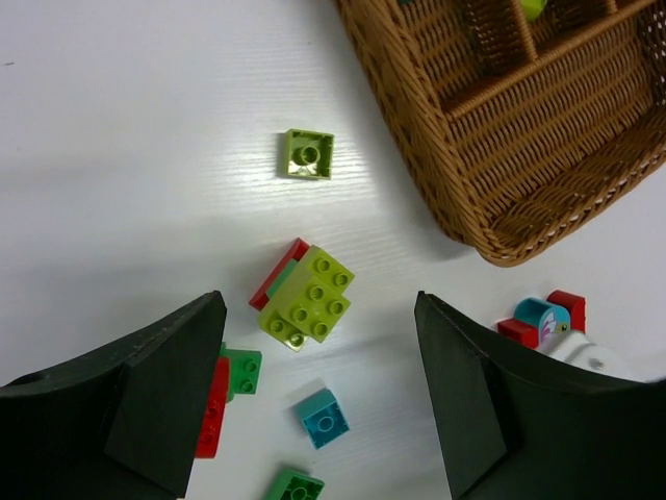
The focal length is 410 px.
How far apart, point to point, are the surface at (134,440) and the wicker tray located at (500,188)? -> approximately 34.2 cm
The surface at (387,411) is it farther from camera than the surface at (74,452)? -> yes
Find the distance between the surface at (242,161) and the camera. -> approximately 28.9 cm
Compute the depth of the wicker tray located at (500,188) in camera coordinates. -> approximately 35.6 cm
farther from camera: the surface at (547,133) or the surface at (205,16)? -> the surface at (547,133)
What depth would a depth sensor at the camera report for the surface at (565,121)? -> approximately 37.2 cm
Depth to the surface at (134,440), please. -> approximately 8.4 cm
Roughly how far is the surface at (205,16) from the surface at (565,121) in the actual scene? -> approximately 31.8 cm
